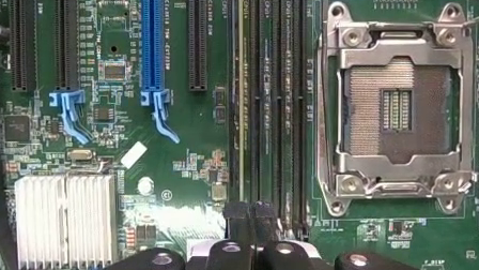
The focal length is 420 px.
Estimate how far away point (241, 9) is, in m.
0.194
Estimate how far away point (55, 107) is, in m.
0.203
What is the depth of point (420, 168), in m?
0.200
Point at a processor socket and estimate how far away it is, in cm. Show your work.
Position in the image: (401, 88)
Opposite edges: (393, 24), (396, 197)
Size in the image = √((396 - 393)² + (197 - 24)²) = 173 px
Physical size ≈ 8.3 cm
Distance = focal length · physical size / size in the image = 420 · 8.3 / 173 = 20.2 cm
